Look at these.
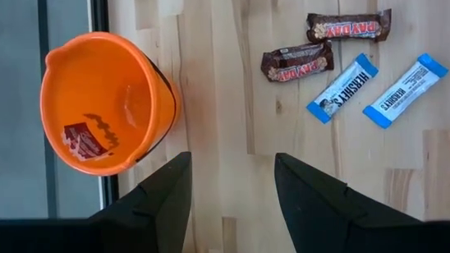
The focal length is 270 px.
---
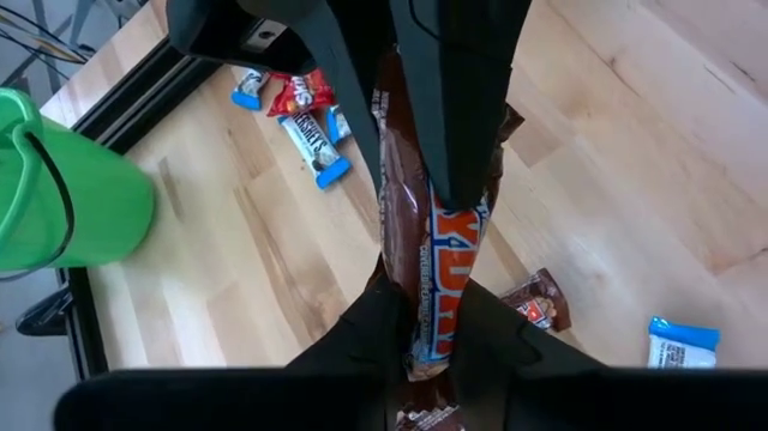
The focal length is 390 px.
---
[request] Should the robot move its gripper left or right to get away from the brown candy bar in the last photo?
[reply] left
